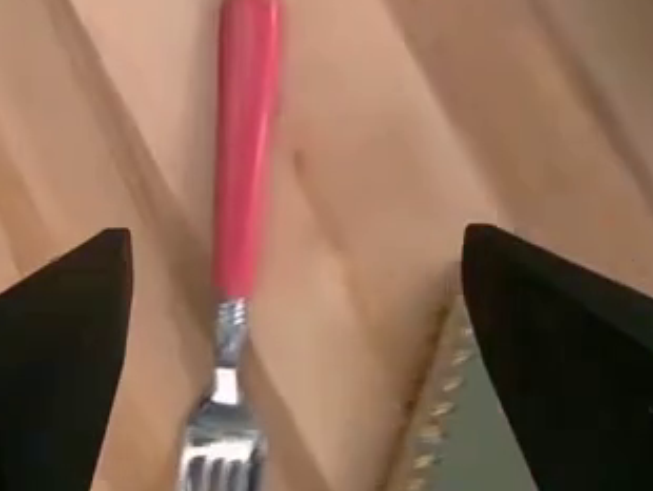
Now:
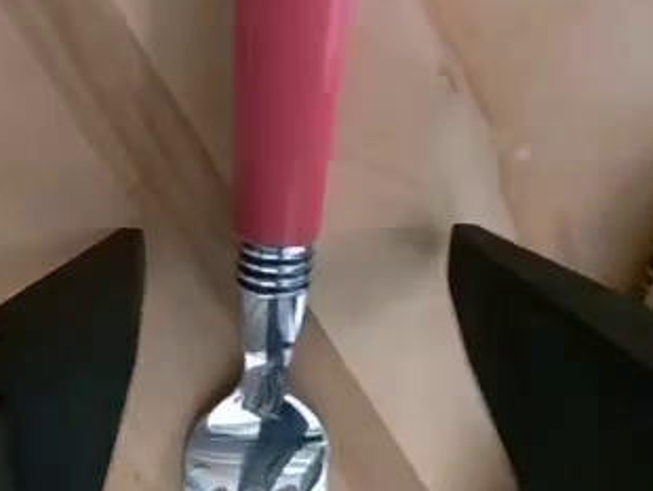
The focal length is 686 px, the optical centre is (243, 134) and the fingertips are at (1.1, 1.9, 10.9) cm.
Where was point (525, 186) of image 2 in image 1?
[360, 289]
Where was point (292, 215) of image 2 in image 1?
[247, 285]
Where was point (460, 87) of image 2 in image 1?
[324, 236]
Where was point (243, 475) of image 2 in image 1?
[213, 446]
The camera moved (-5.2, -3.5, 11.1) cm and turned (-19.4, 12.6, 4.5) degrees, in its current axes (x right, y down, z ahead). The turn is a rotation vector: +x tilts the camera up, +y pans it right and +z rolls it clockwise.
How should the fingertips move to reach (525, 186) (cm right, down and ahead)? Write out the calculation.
Match in image 1: (360, 289)
Lens distortion: small
With the camera's turn undone = (360, 289) rotated by (19.4, -12.6, -4.5) degrees = (208, 49)
Parallax in x = 208 - 525 = -317 px
Pixels from centre = 208 - 243 = -35 px
Depth = (focal length · move right - pixels from centre · move ahead) / parallax = (686 · (-5.2) - (-35) · 11.1) / (-317) = (-3567.2 - (-388.5)) / (-317) = -3178.7 / (-317) = 10.0 cm
Right of the camera = (x - centre x) · depth / focal length = (525 - 243) · 10.0 / 686 = 4.1 cm
Down from the camera = (y - centre y) · depth / focal length = (186 - 134) · 10.0 / 686 = 0.8 cm
From the fingertips = (right, down, depth) - fingertips = (4.1, 0.8, 10.0) - (1.1, 1.9, 10.9) = (3.0, -1.1, -0.9) cm
Between the fingers? maybe
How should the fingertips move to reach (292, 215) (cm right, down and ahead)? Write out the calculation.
Match in image 1: (247, 285)
Lens distortion: small
With the camera's turn undone = (247, 285) rotated by (19.4, -12.6, -4.5) degrees = (97, 55)
Parallax in x = 97 - 292 = -195 px
Pixels from centre = 97 - 243 = -146 px
Depth = (focal length · move right - pixels from centre · move ahead) / parallax = (686 · (-5.2) - (-146) · 11.1) / (-195) = (-3567.2 - (-1620.6)) / (-195) = -1946.6 / (-195) = 10.0 cm
Right of the camera = (x - centre x) · depth / focal length = (292 - 243) · 10.0 / 686 = 0.7 cm
Down from the camera = (y - centre y) · depth / focal length = (215 - 134) · 10.0 / 686 = 1.2 cm
From the fingertips = (right, down, depth) - fingertips = (0.7, 1.2, 10.0) - (1.1, 1.9, 10.9) = (-0.4, -0.7, -0.9) cm
Between the fingers? yes
